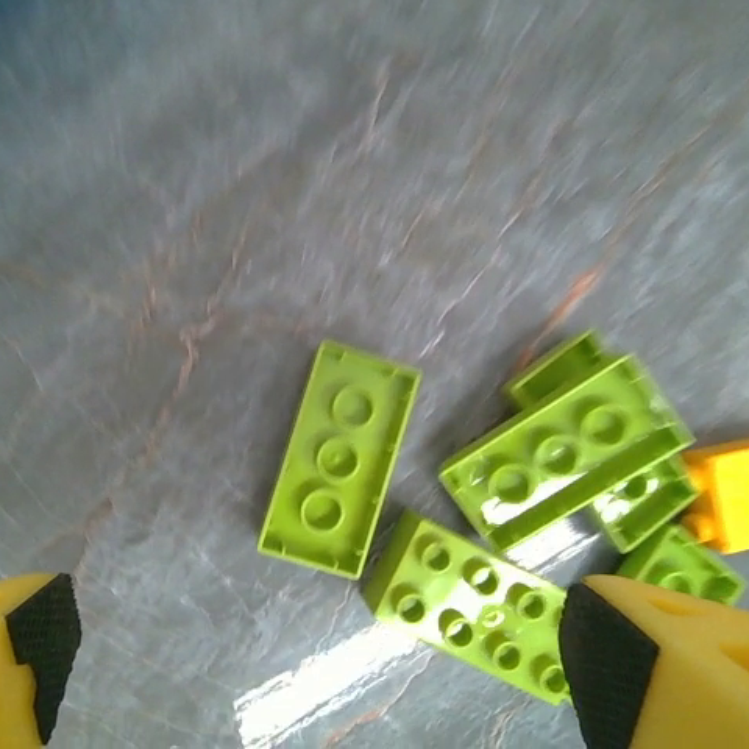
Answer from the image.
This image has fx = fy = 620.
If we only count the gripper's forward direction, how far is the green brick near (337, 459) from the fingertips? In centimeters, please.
approx. 8.5 cm
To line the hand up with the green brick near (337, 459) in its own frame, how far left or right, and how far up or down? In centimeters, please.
0.5 cm to the right / 3.0 cm down
